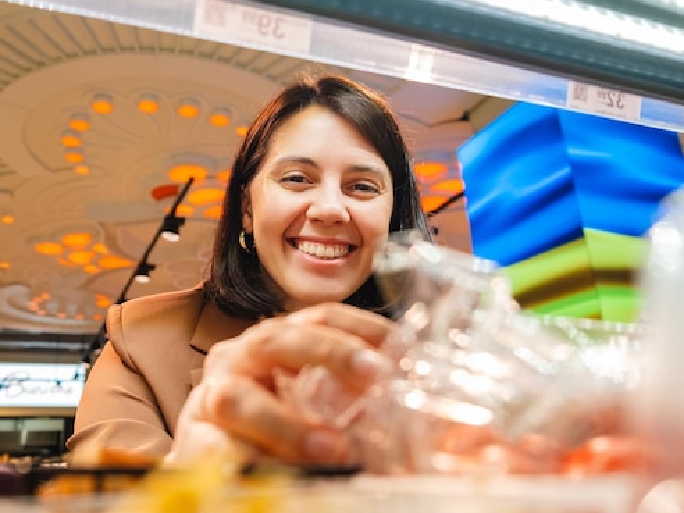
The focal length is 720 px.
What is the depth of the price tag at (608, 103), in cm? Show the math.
Edges: (566, 93), (641, 109)
True size ≈ 12.9 cm
Apparent size = √((641 - 566)² + (109 - 93)²) = 77 px
Depth = focal length · true size / apparent size = 720 · 12.9 / 77 = 120.6 cm
